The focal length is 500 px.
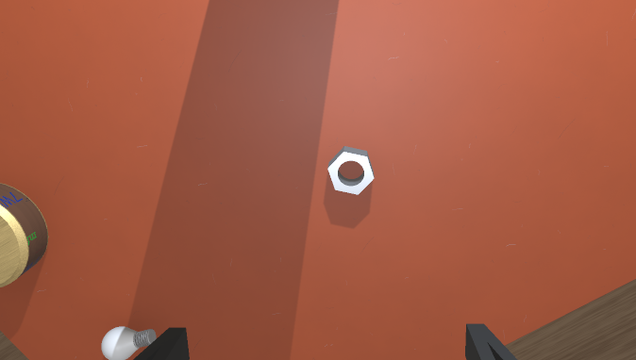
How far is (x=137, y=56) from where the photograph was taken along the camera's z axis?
385 mm

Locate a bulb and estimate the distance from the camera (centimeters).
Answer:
[125,342], 44.5 centimeters

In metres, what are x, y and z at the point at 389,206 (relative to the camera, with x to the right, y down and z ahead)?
(0.059, 0.022, 0.409)

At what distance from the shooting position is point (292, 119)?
1.284 feet

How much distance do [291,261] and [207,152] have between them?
0.385ft

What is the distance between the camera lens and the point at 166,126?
402 millimetres

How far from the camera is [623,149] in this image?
37.7cm

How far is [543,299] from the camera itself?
1.393ft

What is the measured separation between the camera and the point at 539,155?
1.259 ft

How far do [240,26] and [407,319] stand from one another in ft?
0.936

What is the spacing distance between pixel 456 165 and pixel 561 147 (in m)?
0.083

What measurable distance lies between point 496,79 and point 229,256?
0.264 m

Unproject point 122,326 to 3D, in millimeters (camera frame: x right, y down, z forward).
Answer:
(-178, 134, 468)

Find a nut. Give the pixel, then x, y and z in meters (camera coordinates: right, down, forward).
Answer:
(347,183), at (0.024, 0.003, 0.393)

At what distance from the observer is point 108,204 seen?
42.9 cm

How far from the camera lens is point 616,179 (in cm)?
38.5
